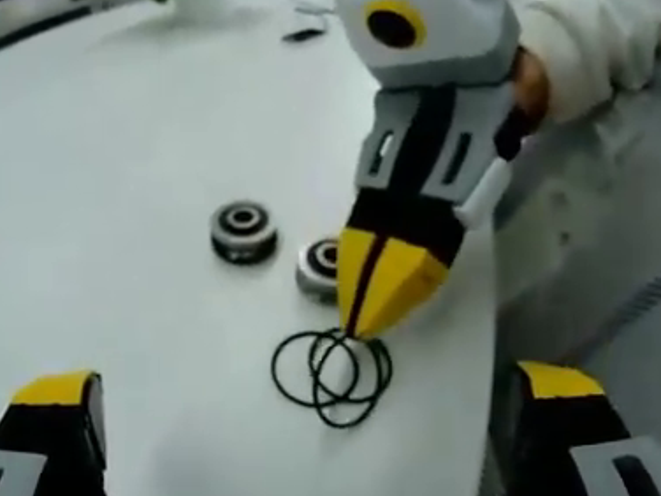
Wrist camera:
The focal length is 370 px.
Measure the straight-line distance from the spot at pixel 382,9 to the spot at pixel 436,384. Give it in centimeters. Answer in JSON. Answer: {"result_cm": 18.1}
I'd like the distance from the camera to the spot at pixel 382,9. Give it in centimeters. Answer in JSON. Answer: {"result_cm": 13.2}
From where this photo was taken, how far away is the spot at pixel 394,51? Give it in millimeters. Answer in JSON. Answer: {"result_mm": 154}
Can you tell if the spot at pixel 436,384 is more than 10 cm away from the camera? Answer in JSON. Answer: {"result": true}
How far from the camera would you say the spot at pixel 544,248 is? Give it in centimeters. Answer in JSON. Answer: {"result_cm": 27.0}
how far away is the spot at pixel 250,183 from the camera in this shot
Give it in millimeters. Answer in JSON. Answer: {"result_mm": 287}
